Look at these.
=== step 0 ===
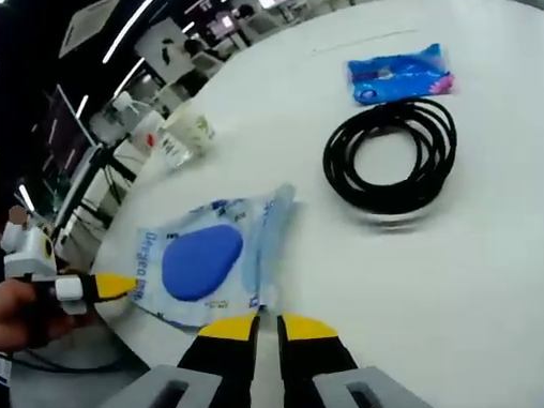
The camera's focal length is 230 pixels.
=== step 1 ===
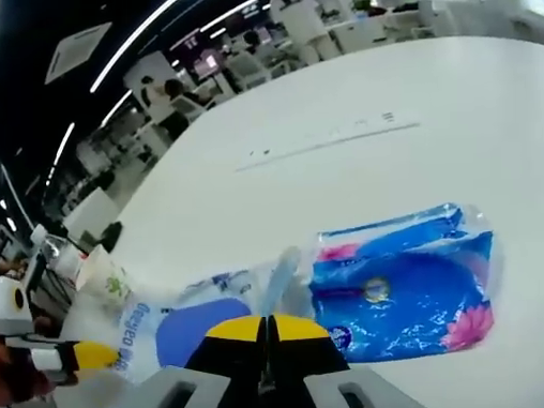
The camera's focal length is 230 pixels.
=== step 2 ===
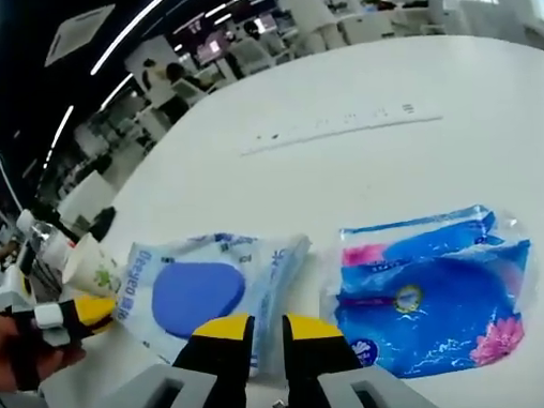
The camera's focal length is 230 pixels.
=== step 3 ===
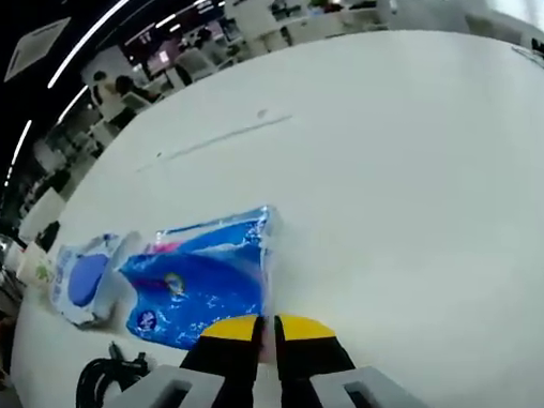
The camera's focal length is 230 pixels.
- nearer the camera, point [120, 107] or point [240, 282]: Point [240, 282]
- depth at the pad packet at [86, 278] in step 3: 19.9 cm
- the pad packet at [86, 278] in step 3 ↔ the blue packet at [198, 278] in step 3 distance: 19.0 cm
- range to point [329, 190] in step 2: 21.4 cm
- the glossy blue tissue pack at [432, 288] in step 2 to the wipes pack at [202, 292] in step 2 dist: 17.2 cm
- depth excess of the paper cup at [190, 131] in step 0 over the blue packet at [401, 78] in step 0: 11.5 cm
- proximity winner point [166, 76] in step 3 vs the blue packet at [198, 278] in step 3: The blue packet at [198, 278] in step 3
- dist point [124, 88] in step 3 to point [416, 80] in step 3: 285.6 cm
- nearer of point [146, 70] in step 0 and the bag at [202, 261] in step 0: The bag at [202, 261] in step 0
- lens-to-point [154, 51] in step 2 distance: 293.8 cm
